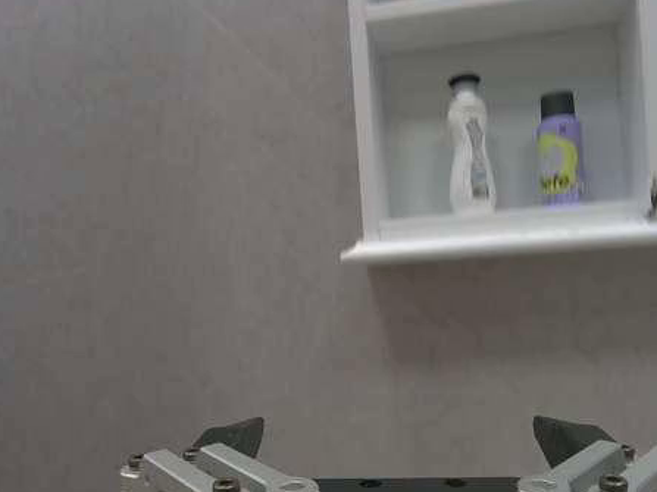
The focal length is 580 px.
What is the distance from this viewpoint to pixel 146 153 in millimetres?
785

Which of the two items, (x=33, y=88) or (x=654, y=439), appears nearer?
(x=654, y=439)

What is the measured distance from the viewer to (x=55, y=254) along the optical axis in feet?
2.681

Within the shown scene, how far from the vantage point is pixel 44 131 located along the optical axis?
82.8cm

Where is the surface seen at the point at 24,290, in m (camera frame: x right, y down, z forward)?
(-0.421, 0.063, 0.829)

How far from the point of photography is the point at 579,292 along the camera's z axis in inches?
24.92

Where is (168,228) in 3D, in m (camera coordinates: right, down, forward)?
(-0.206, -0.021, 0.773)

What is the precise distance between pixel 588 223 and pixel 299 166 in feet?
1.144

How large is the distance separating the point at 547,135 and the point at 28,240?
68.9 cm

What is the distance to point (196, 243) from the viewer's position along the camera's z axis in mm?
762

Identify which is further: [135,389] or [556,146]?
[135,389]

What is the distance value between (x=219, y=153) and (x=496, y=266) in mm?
372

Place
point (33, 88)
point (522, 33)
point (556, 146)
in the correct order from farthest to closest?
1. point (33, 88)
2. point (522, 33)
3. point (556, 146)

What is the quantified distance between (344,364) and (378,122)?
11.37 inches

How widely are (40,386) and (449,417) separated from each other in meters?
0.563

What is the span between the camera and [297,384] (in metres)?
0.719

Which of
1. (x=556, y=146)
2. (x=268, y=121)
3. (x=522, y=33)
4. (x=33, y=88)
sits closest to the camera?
(x=556, y=146)

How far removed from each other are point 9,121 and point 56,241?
0.181 metres

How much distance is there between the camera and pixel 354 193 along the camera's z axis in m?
0.709

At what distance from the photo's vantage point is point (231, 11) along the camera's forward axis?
0.760m

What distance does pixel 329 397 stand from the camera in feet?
2.318

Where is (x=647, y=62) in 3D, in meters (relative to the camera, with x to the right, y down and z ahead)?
(0.293, -0.169, 0.525)

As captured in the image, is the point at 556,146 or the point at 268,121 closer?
the point at 556,146
